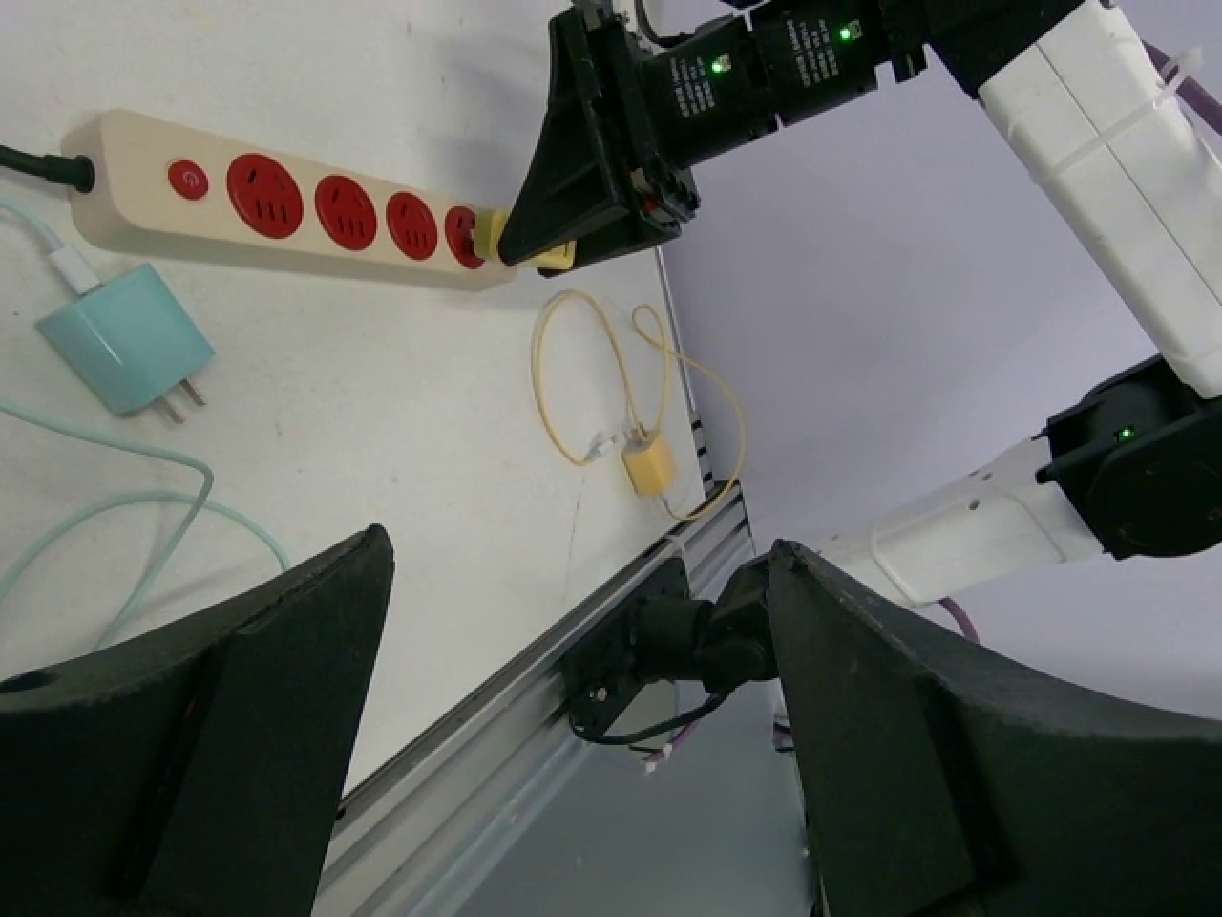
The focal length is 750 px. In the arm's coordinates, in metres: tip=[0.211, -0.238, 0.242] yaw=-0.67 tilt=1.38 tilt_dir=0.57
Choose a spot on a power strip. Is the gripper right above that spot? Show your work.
Power strip: at (180, 191)
Spot straight below the gripper: (38, 605)
Error right in the image ~ -0.001 m
Error up in the image ~ 0.160 m
Image right, in the arm's axes = (cos(yaw), sin(yaw)) = (cos(-0.67), sin(-0.67)) = (0.784, -0.621)
Image up, in the arm's axes = (-sin(yaw), cos(yaw)) = (0.621, 0.784)
Move = error right * image right + error up * image up = -0.001 * (0.784, -0.621) + 0.160 * (0.621, 0.784) = (0.099, 0.126) m
Target = tip + move = (0.211, -0.238) + (0.099, 0.126) = (0.310, -0.112) m
Distance to move = sqrt(0.099**2 + 0.126**2) = 0.160 m
Lined up (within 0.02 m)? 0.160 >= 0.02, so no
